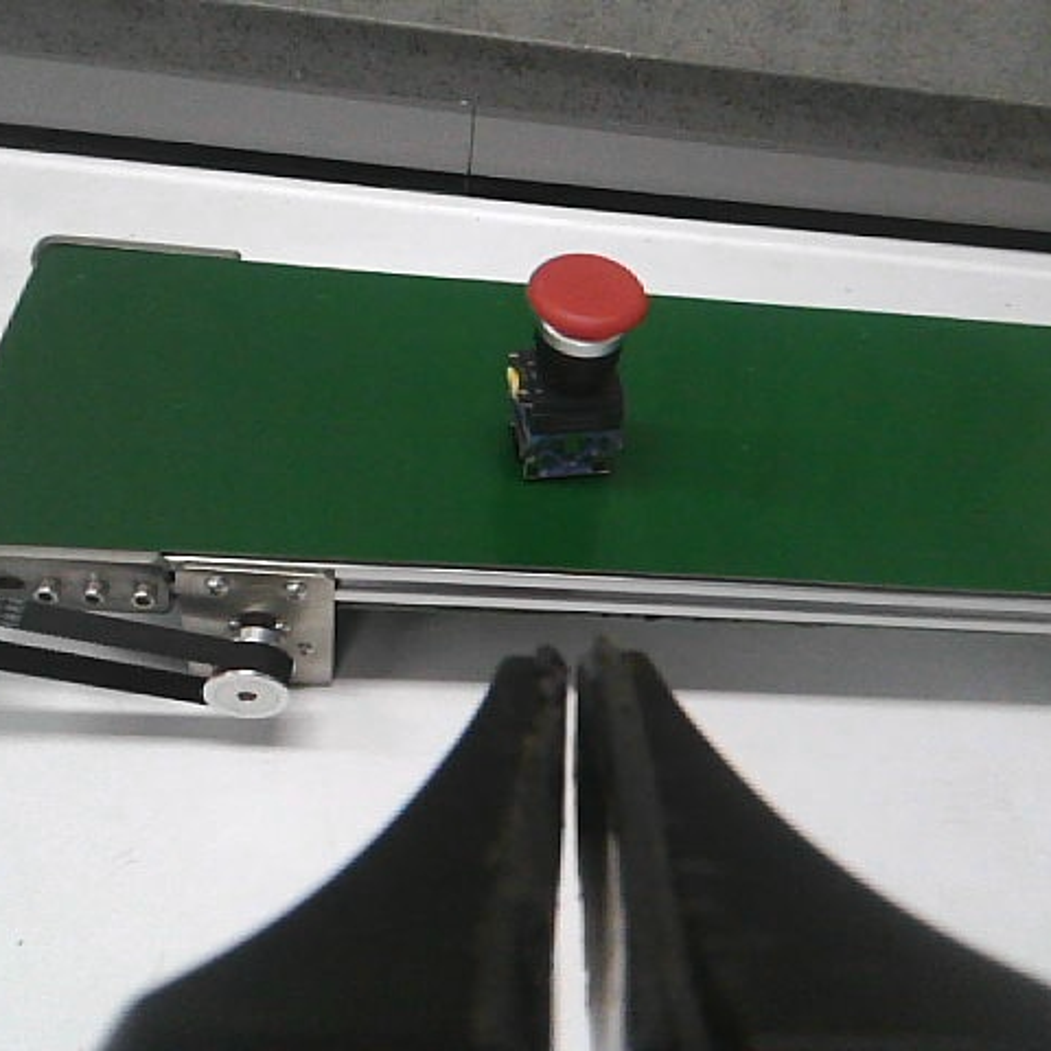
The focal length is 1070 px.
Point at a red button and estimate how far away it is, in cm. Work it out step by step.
Location: (590, 296)
Edge pixels: (528, 297), (647, 297)
Apparent size = 647 - 528 = 119 px
Real size ~ 3.6 cm
Distance from the camera = focal length * real size / apparent size = 1070 * 3.6 / 119 = 32.4 cm
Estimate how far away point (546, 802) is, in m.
0.088
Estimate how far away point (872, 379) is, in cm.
44.0
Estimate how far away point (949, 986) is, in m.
0.060
